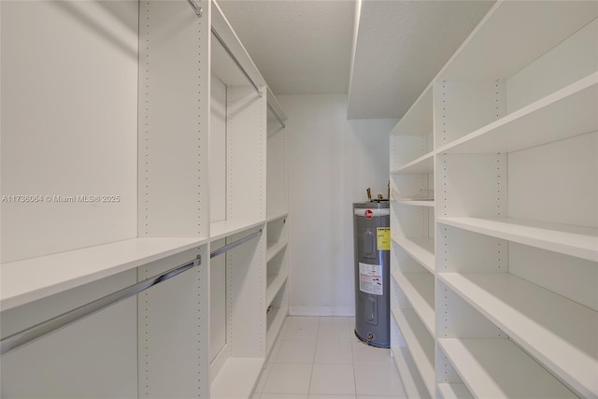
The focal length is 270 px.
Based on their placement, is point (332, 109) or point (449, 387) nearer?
point (449, 387)

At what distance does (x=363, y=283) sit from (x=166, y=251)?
75.1 inches

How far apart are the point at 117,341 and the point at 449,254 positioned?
1440mm

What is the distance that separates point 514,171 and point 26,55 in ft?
5.94

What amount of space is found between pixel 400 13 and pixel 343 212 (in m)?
1.92

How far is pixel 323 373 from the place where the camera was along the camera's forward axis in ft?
6.34

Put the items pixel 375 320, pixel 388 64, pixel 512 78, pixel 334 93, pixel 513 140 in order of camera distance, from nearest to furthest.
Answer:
1. pixel 513 140
2. pixel 512 78
3. pixel 388 64
4. pixel 375 320
5. pixel 334 93

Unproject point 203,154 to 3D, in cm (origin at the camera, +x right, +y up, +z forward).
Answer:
(-39, 18, 109)

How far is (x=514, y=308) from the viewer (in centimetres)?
89

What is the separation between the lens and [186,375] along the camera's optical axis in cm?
110

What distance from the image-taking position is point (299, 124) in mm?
2943

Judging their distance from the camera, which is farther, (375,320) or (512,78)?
(375,320)

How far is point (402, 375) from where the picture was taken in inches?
71.7

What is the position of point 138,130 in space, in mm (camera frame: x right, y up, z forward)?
(-669, 289, 1126)

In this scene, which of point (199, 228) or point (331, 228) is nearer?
point (199, 228)

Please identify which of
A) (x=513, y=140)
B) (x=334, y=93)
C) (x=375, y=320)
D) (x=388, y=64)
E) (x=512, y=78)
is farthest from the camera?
(x=334, y=93)

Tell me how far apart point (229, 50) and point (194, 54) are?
45 cm

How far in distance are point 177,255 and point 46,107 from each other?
622mm

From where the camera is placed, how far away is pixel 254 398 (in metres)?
1.69

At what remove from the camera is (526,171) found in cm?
116

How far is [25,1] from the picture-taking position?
0.74 m

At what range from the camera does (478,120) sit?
4.14ft

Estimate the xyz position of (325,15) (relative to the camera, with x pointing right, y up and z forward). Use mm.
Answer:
(168, 1160, 1699)
